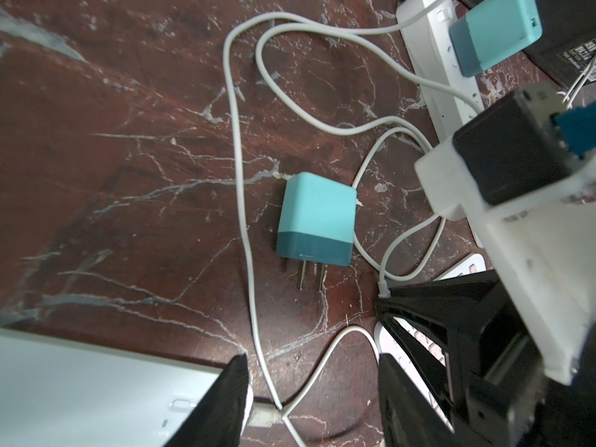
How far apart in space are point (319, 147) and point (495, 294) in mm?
126

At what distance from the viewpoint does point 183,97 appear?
13.3 centimetres

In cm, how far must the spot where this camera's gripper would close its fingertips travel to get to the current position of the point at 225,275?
6.7

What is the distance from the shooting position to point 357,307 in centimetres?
17.8

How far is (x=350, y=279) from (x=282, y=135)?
102 mm

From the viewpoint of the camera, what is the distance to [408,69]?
209 millimetres

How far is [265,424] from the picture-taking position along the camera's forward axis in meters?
0.140

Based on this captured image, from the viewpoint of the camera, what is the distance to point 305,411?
0.158 metres

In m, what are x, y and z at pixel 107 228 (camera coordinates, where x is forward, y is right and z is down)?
(0.118, -0.086, 0.002)

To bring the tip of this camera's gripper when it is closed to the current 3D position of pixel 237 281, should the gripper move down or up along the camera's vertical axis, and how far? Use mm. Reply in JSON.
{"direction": "up", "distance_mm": 20}

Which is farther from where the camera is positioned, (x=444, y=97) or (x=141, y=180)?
(x=444, y=97)

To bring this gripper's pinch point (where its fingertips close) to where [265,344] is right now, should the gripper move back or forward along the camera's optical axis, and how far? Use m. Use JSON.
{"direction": "forward", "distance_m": 0.053}

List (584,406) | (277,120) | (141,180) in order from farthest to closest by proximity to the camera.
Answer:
(277,120), (141,180), (584,406)

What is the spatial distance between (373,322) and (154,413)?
0.140 meters

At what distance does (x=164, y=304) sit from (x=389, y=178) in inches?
6.71

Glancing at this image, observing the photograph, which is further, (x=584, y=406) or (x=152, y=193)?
(x=152, y=193)

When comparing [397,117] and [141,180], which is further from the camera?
[397,117]

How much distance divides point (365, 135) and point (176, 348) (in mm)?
174

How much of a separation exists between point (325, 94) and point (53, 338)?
0.185 metres

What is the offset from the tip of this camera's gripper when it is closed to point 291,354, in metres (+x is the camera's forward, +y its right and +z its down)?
(0.060, -0.009, 0.026)

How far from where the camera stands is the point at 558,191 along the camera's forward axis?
7.0 cm

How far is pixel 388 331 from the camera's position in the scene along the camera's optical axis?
0.173 meters

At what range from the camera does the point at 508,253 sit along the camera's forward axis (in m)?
0.086

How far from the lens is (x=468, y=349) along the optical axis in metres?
0.104

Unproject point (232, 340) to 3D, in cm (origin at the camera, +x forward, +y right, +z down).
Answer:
(14.0, -3.5, 6.0)

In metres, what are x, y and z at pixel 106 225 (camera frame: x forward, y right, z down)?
(0.118, -0.086, 0.001)

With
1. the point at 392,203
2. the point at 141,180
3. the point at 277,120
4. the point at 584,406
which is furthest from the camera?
the point at 392,203
